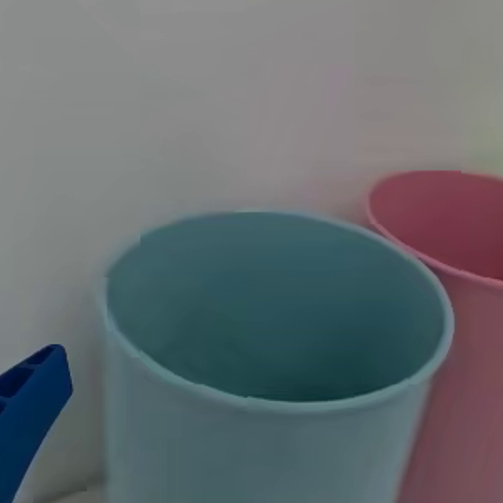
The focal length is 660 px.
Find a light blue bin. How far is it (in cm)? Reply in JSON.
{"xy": [261, 416], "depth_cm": 23.9}
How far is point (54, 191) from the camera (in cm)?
35.8
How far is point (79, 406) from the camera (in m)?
0.426
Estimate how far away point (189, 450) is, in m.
0.253
